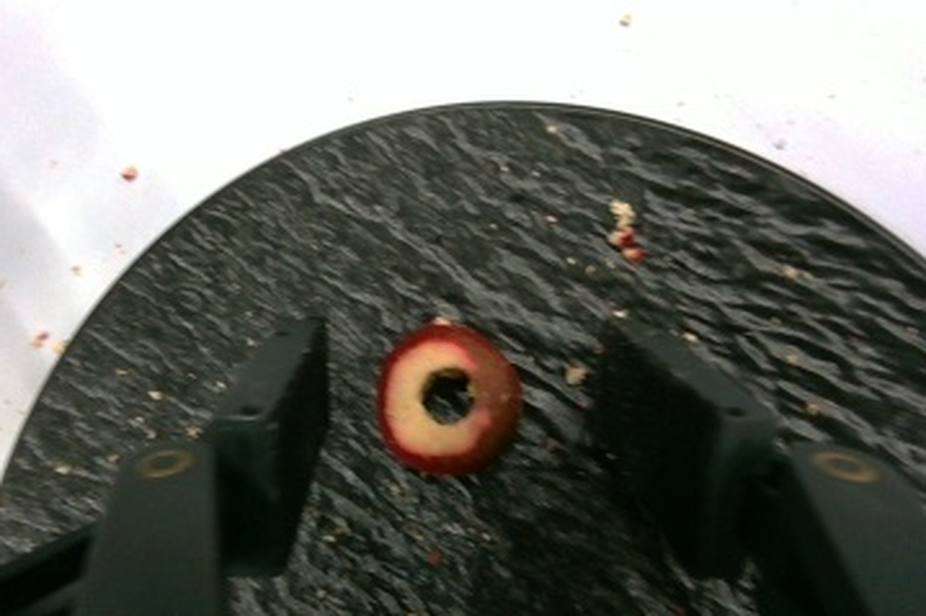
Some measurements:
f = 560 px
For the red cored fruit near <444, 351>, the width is 2.7 cm.
